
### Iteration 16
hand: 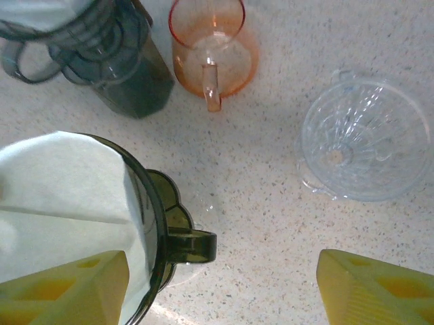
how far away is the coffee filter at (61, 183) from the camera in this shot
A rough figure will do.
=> Approximately 139 millimetres.
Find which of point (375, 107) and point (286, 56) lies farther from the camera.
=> Point (286, 56).
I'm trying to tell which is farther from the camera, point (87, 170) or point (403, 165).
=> Point (403, 165).
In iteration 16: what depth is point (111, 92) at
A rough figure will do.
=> Approximately 259 millimetres.

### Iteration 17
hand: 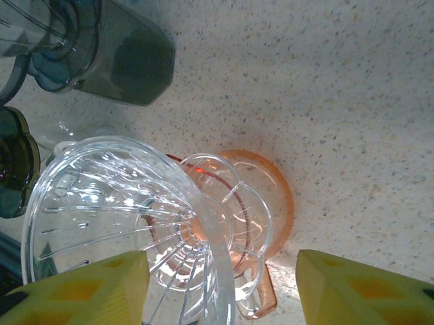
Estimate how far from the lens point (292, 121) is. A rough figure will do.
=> Approximately 231 millimetres.
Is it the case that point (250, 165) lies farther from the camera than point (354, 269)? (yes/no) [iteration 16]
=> Yes.
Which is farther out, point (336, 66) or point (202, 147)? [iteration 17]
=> Point (202, 147).
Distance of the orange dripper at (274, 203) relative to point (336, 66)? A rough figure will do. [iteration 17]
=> Approximately 126 millimetres.
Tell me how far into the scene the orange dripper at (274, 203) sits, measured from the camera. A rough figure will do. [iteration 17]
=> Approximately 239 millimetres.
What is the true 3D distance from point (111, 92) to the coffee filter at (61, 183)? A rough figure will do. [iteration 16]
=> Approximately 146 millimetres.
